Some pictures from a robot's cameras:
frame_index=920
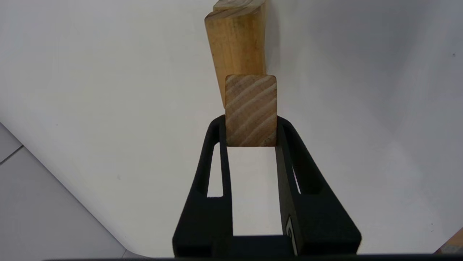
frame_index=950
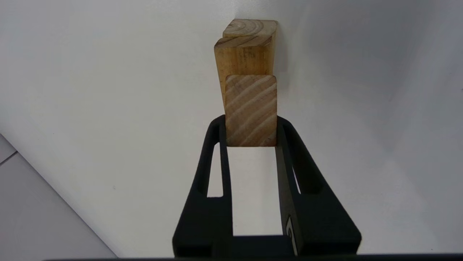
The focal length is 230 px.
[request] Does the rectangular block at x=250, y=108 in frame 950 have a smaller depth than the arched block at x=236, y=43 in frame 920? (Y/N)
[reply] Y
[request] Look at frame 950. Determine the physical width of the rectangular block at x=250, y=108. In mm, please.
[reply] Around 23 millimetres
